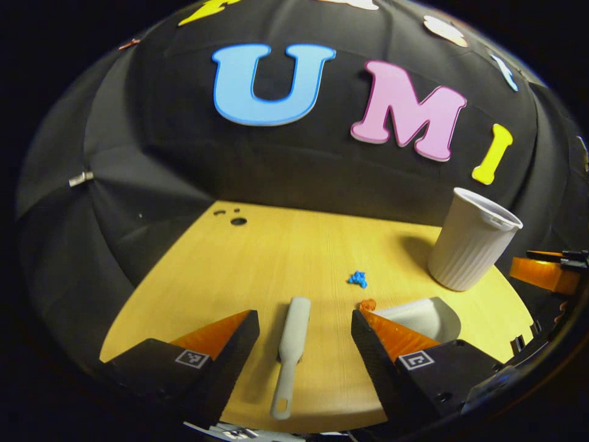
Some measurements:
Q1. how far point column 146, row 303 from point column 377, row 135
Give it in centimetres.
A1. 67.5

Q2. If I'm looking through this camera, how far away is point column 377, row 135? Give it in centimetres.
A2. 42.6

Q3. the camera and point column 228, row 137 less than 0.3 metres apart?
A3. no

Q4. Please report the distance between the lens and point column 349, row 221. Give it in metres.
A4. 0.614

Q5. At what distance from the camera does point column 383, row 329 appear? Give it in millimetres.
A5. 95

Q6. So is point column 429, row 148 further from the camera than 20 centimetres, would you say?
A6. yes

